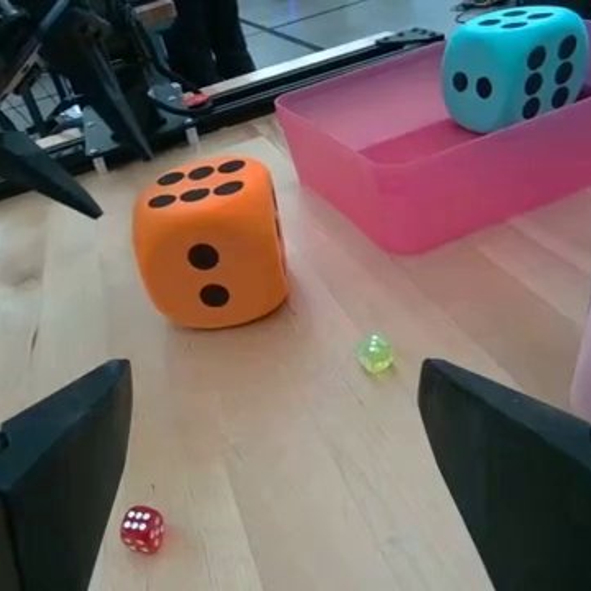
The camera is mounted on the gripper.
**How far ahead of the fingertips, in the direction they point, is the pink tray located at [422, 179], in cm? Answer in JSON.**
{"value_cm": 21.9}

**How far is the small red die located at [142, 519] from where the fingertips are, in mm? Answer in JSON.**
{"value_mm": 141}

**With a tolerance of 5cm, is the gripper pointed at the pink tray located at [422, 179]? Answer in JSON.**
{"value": false}

